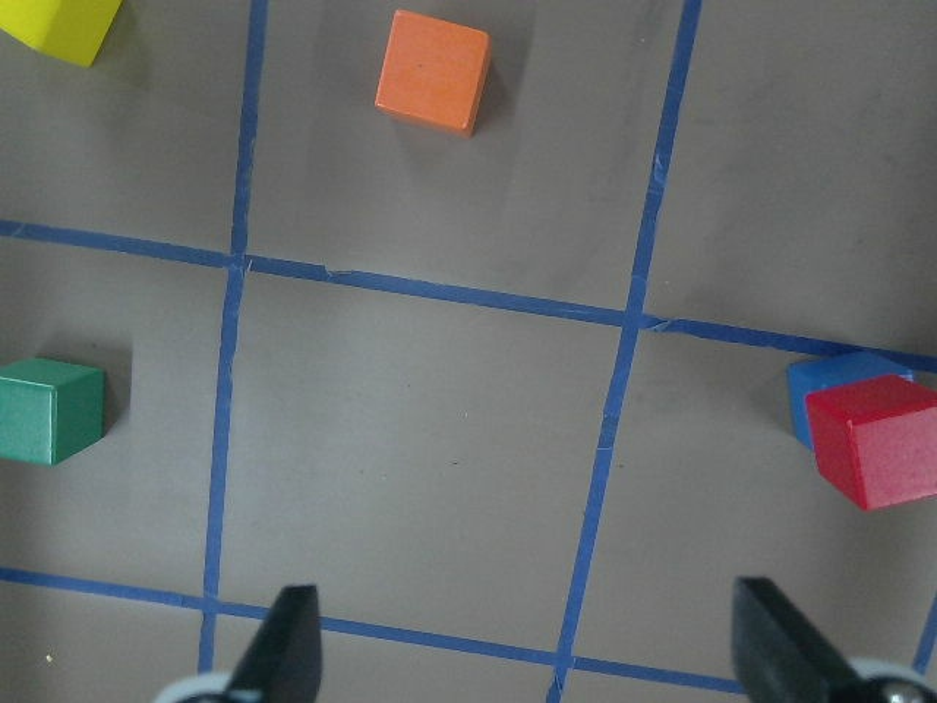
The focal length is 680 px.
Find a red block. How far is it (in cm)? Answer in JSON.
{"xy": [873, 428], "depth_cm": 32.9}
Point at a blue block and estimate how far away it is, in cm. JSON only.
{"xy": [808, 377], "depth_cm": 39.3}
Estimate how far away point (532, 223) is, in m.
0.408
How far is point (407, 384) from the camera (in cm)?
43.1
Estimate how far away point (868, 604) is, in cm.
44.9
